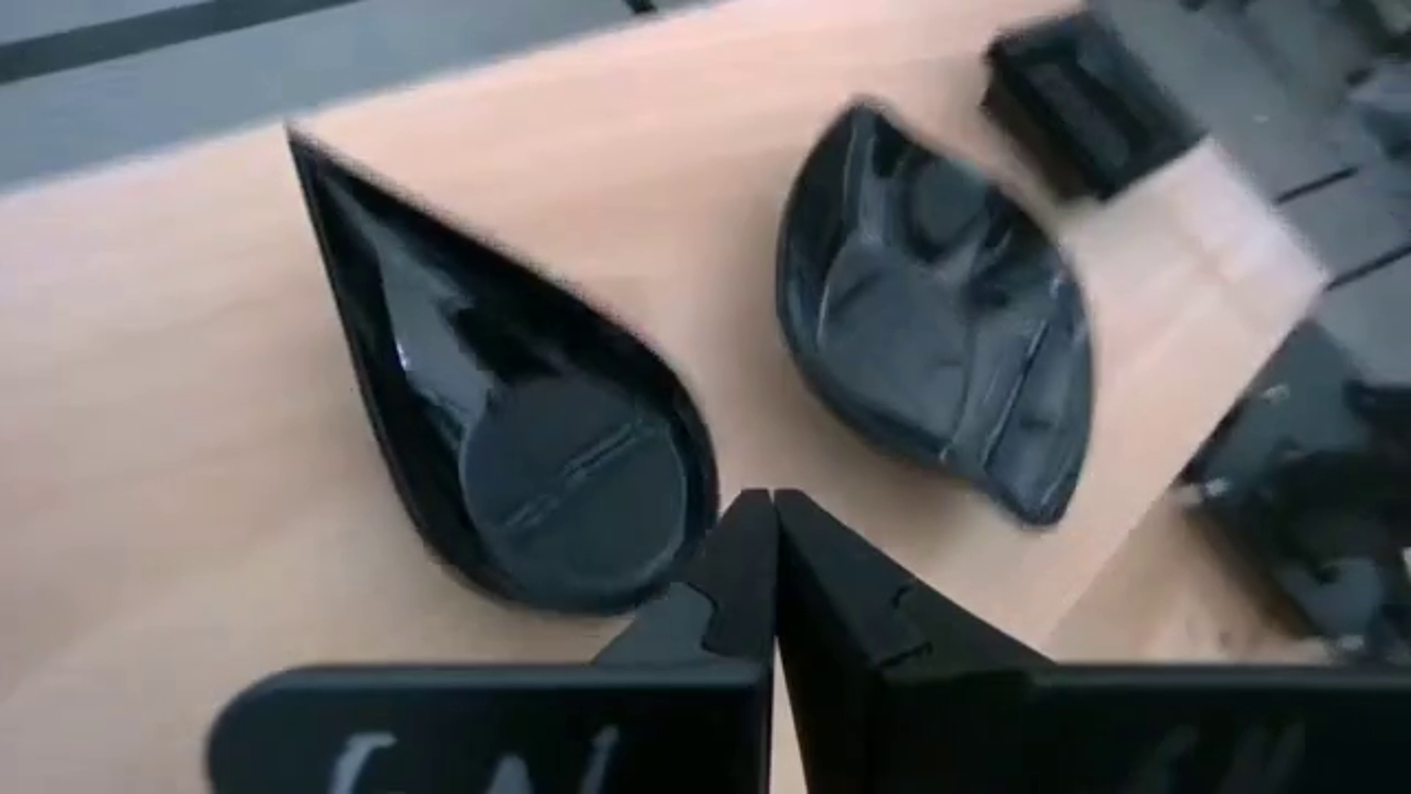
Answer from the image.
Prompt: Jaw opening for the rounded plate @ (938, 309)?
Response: Approximately 8.4 cm.

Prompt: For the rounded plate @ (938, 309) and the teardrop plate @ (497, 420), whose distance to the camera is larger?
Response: The rounded plate.

